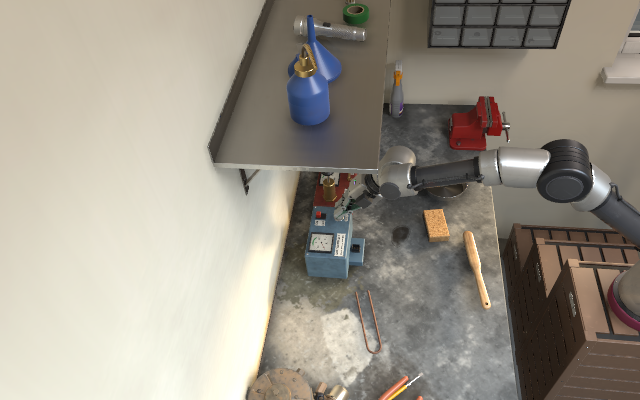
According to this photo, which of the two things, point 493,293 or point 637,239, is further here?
point 493,293

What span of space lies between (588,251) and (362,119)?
1.22 meters

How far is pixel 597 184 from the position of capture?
1064mm

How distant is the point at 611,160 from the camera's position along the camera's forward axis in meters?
2.11

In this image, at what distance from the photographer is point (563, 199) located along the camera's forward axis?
1088mm

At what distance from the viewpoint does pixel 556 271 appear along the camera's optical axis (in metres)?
1.73

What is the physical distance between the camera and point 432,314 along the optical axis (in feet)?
4.62

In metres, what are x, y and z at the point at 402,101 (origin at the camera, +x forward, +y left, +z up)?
(1.919, -0.313, 0.374)

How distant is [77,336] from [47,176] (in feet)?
0.59

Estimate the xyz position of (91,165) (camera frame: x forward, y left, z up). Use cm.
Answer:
(55.0, 24.9, 3.8)

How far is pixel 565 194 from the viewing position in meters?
1.07

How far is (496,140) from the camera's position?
6.928 feet

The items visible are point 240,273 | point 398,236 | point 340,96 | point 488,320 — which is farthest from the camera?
point 398,236

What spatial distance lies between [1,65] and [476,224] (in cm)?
142.1

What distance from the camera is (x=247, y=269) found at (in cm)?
118.7

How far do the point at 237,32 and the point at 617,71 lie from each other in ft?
4.69

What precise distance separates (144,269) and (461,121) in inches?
55.65

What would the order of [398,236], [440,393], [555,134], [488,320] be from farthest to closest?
[555,134], [398,236], [488,320], [440,393]

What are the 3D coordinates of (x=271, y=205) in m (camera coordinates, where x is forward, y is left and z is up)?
(1.396, 0.134, -0.015)

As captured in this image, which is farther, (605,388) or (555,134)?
(555,134)

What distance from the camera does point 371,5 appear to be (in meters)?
1.25

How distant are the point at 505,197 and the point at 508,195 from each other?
0.02 meters

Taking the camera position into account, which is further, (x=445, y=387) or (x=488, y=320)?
(x=488, y=320)
